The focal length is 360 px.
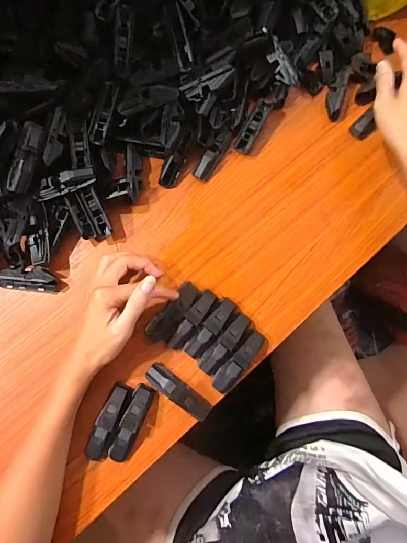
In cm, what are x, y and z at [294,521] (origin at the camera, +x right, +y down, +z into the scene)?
(10.2, 28.3, 43.2)

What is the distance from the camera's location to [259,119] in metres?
0.433

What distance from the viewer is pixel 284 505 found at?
1.453ft

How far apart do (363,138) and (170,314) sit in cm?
32.9

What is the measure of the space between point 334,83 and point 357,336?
69.8 centimetres

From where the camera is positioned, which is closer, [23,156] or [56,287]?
[23,156]

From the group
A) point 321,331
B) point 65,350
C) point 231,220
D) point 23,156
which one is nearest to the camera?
point 23,156

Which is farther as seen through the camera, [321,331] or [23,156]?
[321,331]

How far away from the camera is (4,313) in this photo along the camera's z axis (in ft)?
1.274

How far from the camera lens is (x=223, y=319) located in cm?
37.9

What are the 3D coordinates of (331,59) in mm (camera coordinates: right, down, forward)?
(169, -283, 463)

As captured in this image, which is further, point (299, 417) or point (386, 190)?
point (299, 417)

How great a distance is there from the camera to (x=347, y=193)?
44.2 centimetres

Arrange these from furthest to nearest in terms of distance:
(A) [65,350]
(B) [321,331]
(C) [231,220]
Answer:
(B) [321,331] > (C) [231,220] > (A) [65,350]

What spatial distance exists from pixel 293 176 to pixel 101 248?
0.821ft

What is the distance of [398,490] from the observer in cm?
48.1

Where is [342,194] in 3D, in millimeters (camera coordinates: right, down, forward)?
(171, -98, 442)

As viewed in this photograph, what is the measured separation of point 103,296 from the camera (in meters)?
0.335

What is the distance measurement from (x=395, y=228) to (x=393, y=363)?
65.8 cm

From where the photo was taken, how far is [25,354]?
1.255 ft

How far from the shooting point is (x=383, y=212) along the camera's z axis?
43.9 centimetres

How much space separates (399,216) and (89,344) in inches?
15.08

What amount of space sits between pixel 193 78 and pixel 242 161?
114 millimetres
